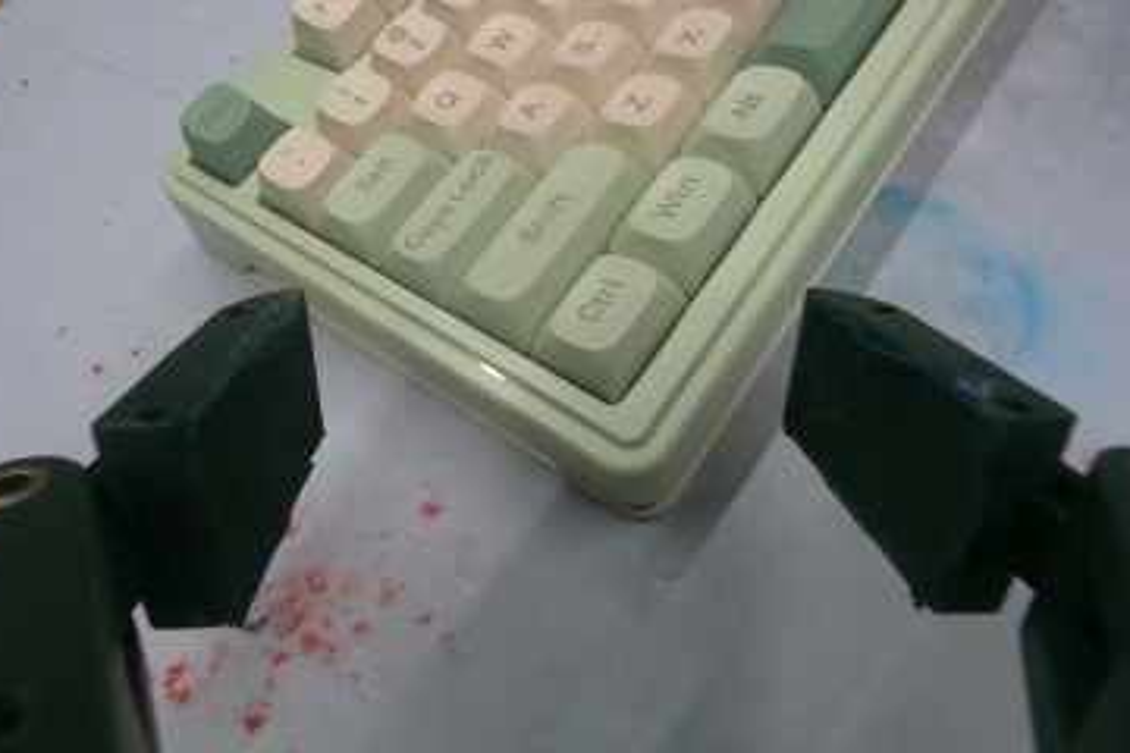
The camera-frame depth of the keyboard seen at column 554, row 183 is 125 millimeters.
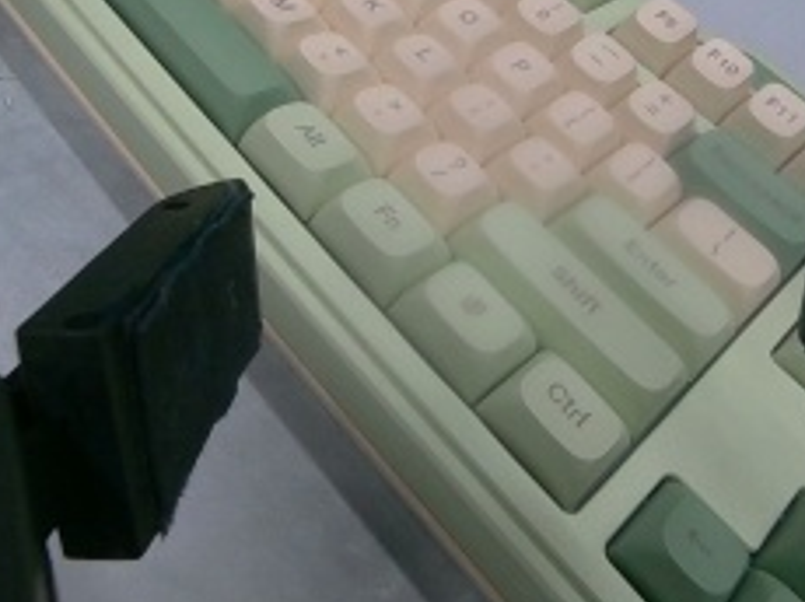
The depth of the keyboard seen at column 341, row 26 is 178 millimeters.
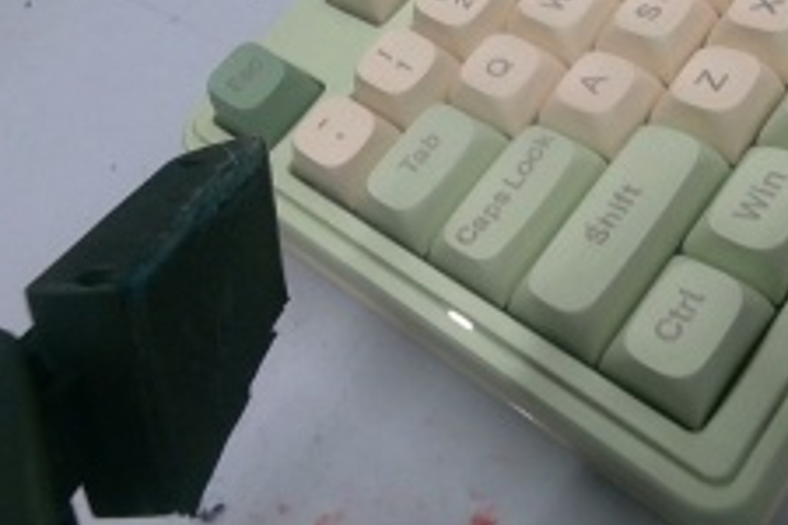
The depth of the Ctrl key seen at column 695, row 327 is 111 millimeters.
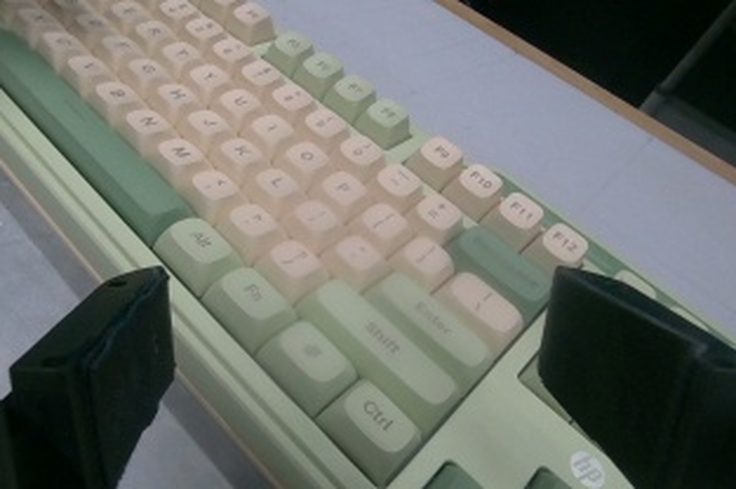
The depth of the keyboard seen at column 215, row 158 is 179 millimeters.
